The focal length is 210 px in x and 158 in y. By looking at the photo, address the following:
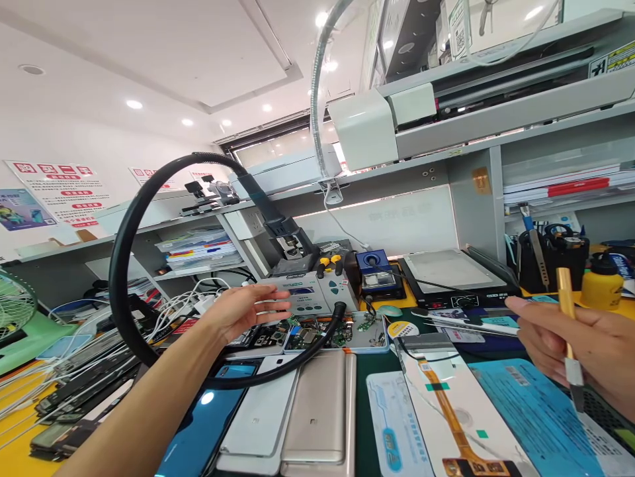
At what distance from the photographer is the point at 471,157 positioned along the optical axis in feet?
1.264

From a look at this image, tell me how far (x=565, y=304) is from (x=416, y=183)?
455mm

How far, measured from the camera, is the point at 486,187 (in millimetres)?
368

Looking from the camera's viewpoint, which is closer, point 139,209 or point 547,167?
point 139,209

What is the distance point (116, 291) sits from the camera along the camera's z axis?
262mm

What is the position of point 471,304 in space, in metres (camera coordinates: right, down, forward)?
(0.261, 0.149, 0.353)

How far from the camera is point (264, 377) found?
0.323 m

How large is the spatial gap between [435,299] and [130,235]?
47.8 centimetres

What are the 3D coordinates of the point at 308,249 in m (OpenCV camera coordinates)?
(-0.020, 0.033, 0.474)

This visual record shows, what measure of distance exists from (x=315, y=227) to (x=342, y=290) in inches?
12.99

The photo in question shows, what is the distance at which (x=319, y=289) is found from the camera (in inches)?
16.23

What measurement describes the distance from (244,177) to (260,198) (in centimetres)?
5.5

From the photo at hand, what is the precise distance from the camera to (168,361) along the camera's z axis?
8.70 inches

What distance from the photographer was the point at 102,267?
3.023ft

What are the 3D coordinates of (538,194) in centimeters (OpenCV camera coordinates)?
(36.8, -9.8, 34.3)

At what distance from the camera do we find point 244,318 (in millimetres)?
318

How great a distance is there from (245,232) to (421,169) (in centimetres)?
46.9

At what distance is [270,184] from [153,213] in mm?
301

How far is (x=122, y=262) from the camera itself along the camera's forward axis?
26.5 centimetres
